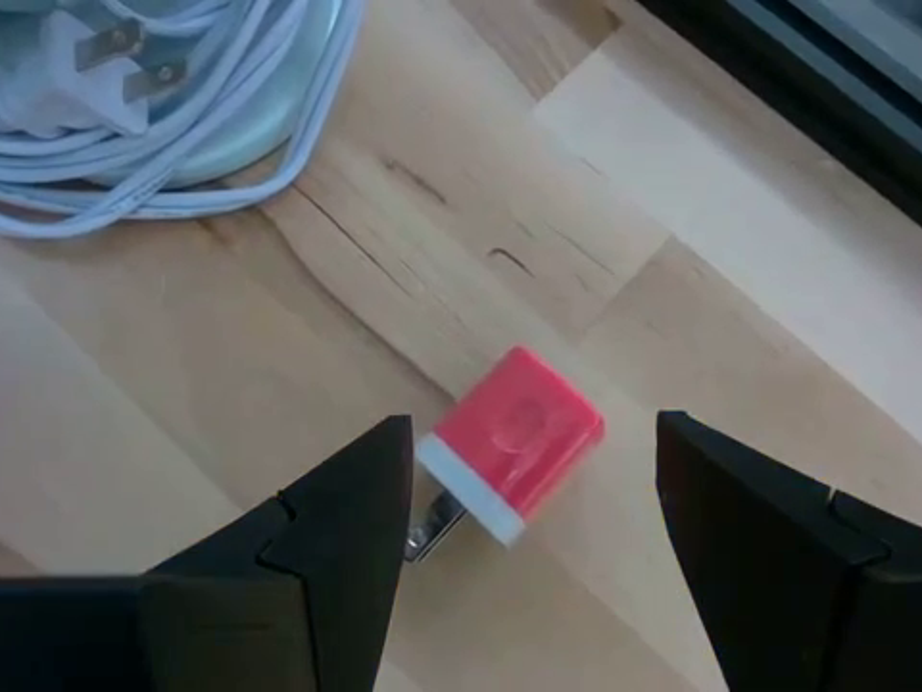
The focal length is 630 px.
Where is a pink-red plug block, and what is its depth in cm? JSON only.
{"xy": [519, 431], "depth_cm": 13.1}
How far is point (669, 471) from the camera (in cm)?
9.9
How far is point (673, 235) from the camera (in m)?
0.171
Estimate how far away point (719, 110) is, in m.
0.180
